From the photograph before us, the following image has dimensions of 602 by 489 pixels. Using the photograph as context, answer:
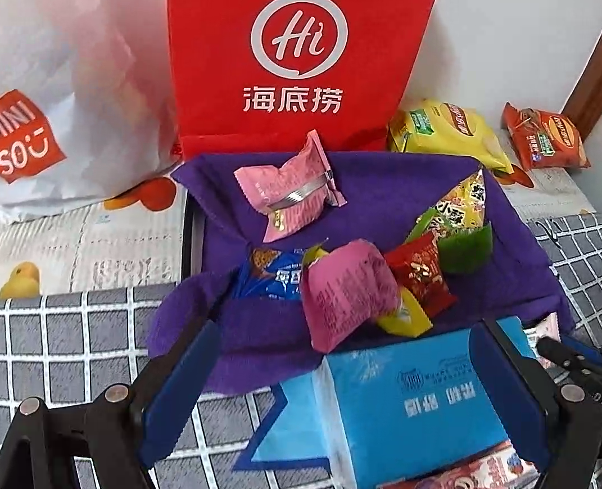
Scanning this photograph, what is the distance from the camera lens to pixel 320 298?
0.750 ft

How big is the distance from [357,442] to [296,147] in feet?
0.920

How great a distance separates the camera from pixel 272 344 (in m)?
0.251

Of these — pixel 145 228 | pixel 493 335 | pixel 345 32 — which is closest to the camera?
pixel 493 335

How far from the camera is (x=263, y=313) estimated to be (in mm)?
265

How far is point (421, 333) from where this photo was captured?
0.224m

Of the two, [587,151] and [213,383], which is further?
[587,151]

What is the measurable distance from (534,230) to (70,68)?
0.502m

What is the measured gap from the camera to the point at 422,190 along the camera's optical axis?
369mm

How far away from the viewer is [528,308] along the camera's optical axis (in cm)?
25.1

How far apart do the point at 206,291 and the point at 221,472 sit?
13.3 cm

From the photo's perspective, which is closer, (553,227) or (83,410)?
(83,410)

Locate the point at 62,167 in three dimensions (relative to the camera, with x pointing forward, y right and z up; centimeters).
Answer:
(25.8, -22.4, 6.6)

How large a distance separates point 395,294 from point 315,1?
0.239m

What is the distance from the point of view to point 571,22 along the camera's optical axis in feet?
1.142

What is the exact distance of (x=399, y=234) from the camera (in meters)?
0.330

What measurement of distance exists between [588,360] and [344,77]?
1.068 feet

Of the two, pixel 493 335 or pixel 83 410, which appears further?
pixel 493 335

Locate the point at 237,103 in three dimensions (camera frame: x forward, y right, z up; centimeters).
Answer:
(30.5, -6.3, 13.1)

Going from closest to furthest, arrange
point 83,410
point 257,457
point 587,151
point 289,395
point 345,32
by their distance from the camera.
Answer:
point 83,410
point 257,457
point 289,395
point 345,32
point 587,151

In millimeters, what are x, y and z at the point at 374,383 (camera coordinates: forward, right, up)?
(187, 41, -81)

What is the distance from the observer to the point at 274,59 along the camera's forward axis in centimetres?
27.2

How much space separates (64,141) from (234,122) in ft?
0.547
